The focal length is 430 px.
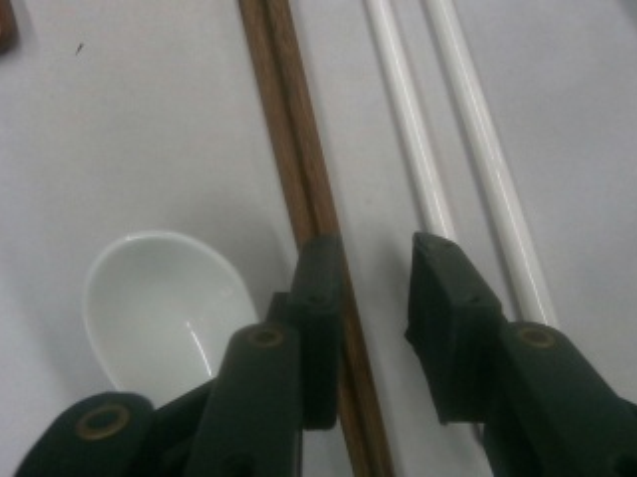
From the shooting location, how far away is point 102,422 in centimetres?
5.6

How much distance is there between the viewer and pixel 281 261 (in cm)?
12.3

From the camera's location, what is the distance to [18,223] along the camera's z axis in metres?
0.129

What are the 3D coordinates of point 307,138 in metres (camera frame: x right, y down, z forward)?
(-0.003, -0.028, 0.120)

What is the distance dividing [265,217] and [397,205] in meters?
0.037

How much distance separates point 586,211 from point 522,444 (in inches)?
3.22

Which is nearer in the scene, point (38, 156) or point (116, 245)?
point (116, 245)

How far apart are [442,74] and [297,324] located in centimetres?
8.8

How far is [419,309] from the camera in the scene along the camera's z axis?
0.088 metres

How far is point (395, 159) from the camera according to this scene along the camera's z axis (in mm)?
121

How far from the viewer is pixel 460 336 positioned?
70mm

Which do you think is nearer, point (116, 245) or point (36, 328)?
point (116, 245)

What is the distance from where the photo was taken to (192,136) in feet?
0.414

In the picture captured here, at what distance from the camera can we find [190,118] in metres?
0.127

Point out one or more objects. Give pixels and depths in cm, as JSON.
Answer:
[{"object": "white ceramic spoon", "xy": [166, 299], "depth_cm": 10.9}]

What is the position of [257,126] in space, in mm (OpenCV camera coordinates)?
(-17, -32, 125)

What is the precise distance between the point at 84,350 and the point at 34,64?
3.37 inches
